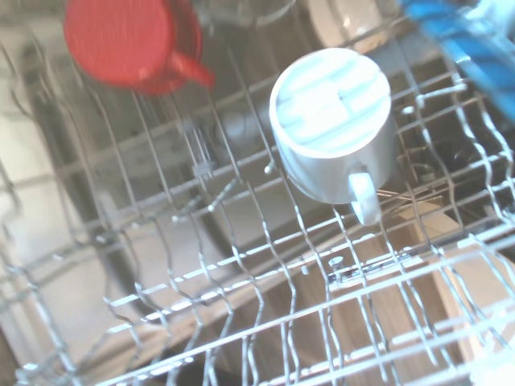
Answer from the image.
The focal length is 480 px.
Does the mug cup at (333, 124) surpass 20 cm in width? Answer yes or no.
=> No
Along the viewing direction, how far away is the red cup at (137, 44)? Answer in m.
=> 0.344 m
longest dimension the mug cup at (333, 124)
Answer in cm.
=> 11.0 cm
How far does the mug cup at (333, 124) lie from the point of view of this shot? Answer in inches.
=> 12.0 in
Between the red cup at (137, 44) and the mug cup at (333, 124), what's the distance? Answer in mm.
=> 153 mm
